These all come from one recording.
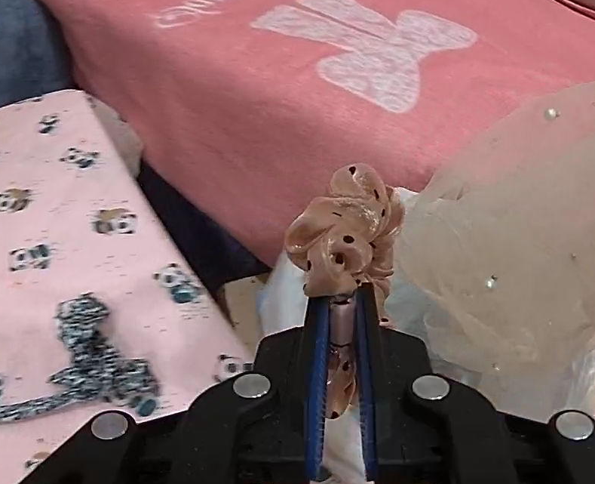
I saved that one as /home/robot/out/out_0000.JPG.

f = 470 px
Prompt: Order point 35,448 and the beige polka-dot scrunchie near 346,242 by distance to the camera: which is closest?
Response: beige polka-dot scrunchie near 346,242

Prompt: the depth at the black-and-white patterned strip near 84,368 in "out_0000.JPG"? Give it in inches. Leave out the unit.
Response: 10.2

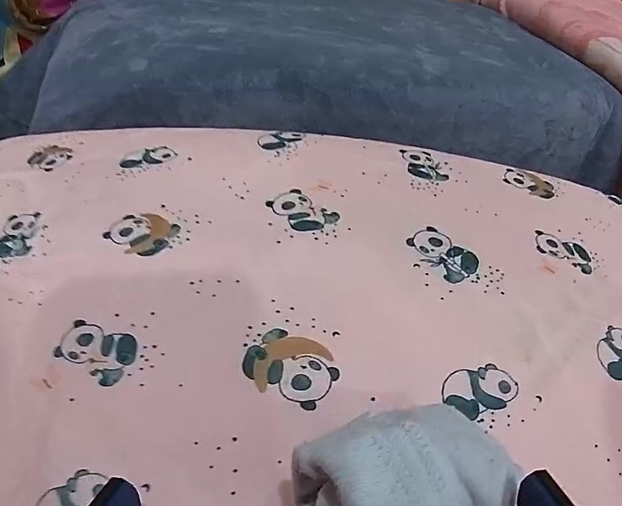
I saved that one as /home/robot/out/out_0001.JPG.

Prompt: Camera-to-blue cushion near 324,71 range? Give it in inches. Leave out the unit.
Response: 15.7

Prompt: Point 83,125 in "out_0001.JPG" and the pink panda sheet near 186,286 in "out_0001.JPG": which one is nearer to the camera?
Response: pink panda sheet near 186,286 in "out_0001.JPG"

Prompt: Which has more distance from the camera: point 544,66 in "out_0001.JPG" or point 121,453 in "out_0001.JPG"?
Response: point 544,66 in "out_0001.JPG"

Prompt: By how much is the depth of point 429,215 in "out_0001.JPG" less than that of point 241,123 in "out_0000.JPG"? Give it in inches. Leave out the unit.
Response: 9.4

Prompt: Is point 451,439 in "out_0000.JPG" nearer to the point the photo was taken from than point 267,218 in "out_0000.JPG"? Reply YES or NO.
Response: YES

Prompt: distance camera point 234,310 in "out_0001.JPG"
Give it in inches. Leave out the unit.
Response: 7.3

